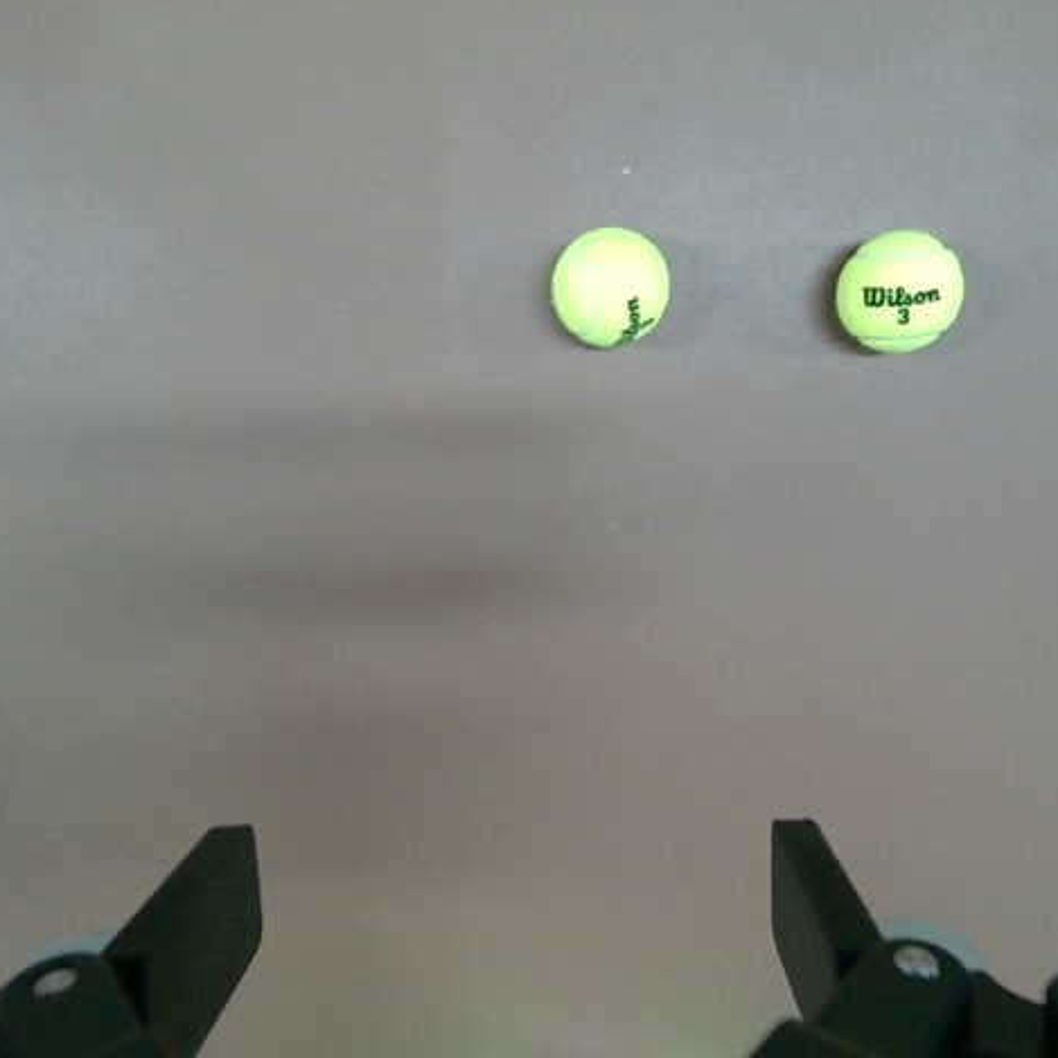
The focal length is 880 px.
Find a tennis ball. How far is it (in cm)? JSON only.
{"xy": [610, 274], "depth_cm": 48.3}
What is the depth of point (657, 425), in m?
0.556
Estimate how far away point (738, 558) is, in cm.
57.4
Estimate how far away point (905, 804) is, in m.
0.609
